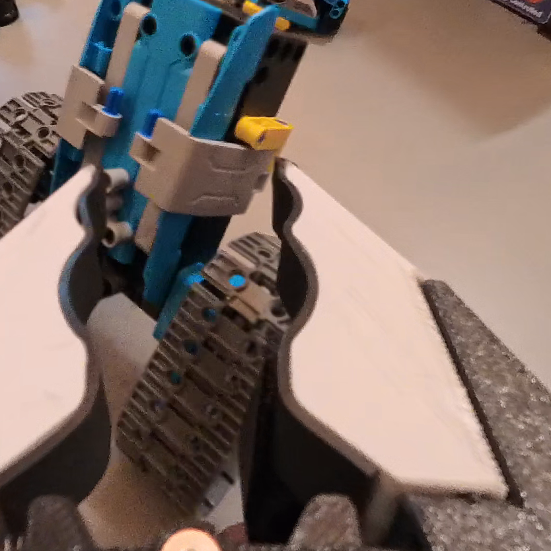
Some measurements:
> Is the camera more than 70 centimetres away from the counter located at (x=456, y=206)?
nope
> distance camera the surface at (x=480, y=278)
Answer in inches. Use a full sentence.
The surface at (x=480, y=278) appears at a camera distance of 11.0 inches.
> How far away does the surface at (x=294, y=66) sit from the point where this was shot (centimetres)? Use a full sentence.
From where the picture was taken, the surface at (x=294, y=66) is about 14.2 centimetres away.
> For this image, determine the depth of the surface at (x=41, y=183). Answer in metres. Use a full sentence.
In this image, the depth of the surface at (x=41, y=183) is roughly 0.190 metres.
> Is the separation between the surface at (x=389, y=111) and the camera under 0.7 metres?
yep
